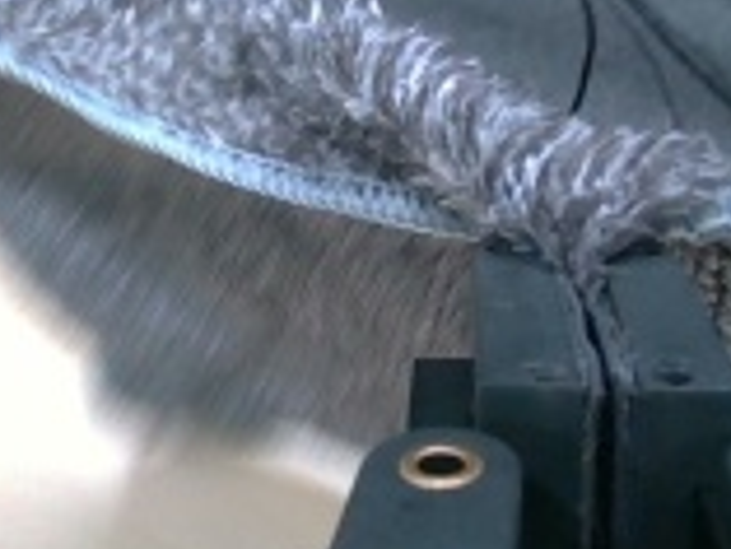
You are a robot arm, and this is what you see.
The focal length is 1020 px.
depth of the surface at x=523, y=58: 1.624 m
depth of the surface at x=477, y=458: 0.071 m
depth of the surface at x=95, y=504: 0.394 m
